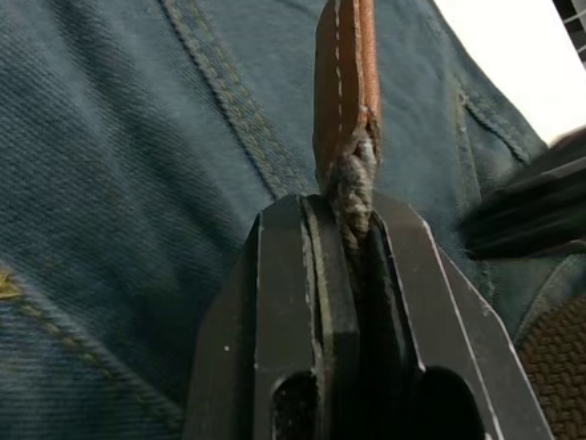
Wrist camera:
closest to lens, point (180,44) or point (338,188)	Point (338,188)
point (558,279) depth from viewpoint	226 millimetres
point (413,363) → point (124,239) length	72 millimetres
